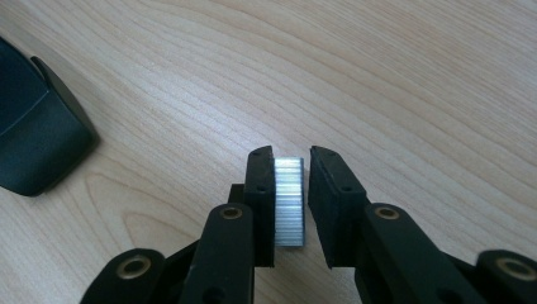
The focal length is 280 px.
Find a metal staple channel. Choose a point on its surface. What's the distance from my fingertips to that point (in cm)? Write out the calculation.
Where the fingertips would meet: pixel (289, 167), depth ≈ 11.2 cm
Metal staple channel: pixel (288, 165), depth ≈ 9.6 cm
Forward = object depth − fingertip depth = 9.6 − 11.2 = -1.6 cm
Right of the fingertips ≈ -0.2 cm
Down from the fingertips ≈ -0.2 cm
Distance = √(forward² + right² + down²) = √((-1.6)² + (-0.2)² + (-0.2)²) = 1.6 cm
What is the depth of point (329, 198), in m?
0.08
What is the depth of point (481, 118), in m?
0.13
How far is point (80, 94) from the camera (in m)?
0.14
